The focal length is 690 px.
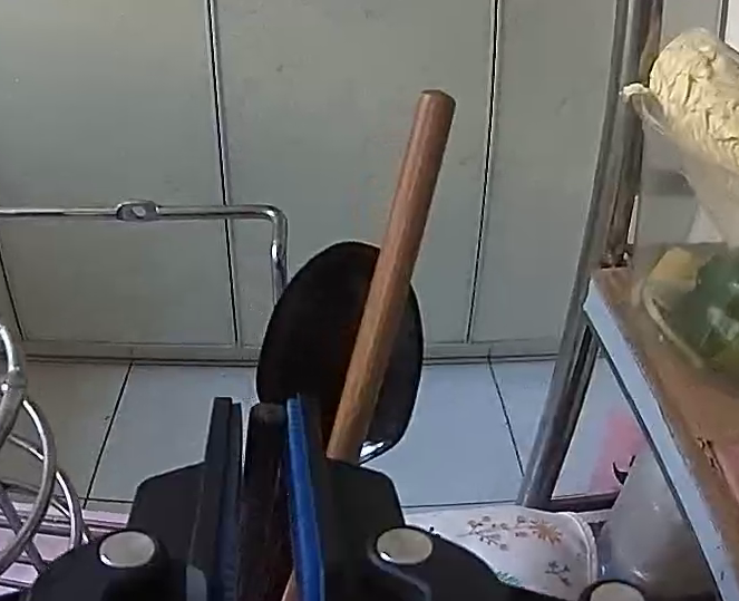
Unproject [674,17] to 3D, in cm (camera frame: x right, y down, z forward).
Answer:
(47.2, -40.6, 89.7)

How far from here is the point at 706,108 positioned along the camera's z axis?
1.381 ft

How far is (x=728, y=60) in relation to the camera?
41.7cm

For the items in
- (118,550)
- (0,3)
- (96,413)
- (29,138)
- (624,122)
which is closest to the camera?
(118,550)

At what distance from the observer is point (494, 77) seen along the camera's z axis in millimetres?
938

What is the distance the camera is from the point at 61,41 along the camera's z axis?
2.803ft

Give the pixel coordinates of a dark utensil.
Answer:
(259, 558)

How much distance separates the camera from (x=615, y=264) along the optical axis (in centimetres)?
55.5

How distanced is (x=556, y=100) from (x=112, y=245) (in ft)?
2.384

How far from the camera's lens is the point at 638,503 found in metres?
0.599

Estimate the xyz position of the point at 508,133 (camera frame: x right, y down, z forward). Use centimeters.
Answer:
(21.1, -24.3, 98.7)

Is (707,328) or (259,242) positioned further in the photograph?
(259,242)

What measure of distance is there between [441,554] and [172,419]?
1.092 meters

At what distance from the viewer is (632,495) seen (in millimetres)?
611

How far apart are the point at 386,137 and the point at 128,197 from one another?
1.317 ft

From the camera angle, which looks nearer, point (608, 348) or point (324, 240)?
point (608, 348)

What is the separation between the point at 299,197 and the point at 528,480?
54.2cm

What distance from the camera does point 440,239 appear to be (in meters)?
1.079
